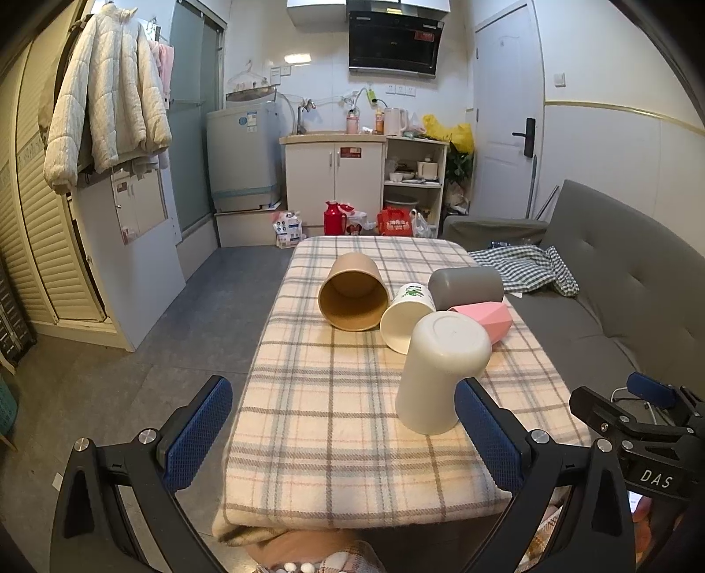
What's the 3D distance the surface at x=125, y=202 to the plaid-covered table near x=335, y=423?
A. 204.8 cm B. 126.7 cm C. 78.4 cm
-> B. 126.7 cm
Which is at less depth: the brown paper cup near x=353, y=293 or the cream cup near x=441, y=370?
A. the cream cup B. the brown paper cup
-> A. the cream cup
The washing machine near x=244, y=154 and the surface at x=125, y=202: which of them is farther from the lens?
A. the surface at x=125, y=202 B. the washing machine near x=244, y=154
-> B. the washing machine near x=244, y=154
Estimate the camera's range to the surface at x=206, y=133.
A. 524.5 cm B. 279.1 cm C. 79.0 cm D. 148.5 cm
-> D. 148.5 cm
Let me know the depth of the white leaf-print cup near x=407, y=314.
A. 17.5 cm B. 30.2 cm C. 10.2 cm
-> B. 30.2 cm
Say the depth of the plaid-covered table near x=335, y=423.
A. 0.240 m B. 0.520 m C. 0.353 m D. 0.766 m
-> A. 0.240 m
